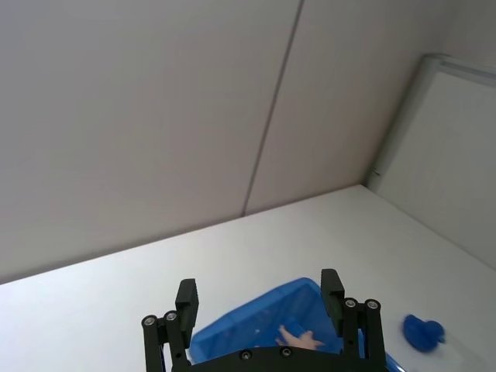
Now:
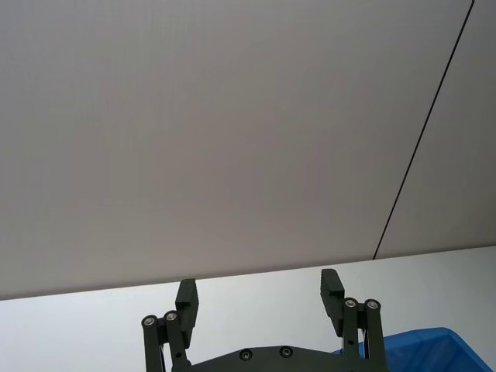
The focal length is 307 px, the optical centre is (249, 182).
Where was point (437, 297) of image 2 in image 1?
[299, 245]
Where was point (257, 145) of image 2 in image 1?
[86, 100]
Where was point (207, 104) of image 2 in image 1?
out of view
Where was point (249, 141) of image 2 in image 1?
[73, 95]
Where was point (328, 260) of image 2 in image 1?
[197, 226]
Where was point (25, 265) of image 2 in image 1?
out of view
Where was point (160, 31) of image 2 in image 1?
out of view
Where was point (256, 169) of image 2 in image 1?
[90, 131]
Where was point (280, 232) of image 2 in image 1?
[136, 205]
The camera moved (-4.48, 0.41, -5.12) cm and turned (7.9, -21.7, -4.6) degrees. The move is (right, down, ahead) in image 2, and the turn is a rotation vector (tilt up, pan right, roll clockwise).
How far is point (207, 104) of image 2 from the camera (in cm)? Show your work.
Match in image 1: out of view, so can't triangulate
Estimated depth ≈ 36.9 cm
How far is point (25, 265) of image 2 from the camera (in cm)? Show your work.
Match in image 1: out of view, so can't triangulate
Estimated depth ≈ 39.0 cm
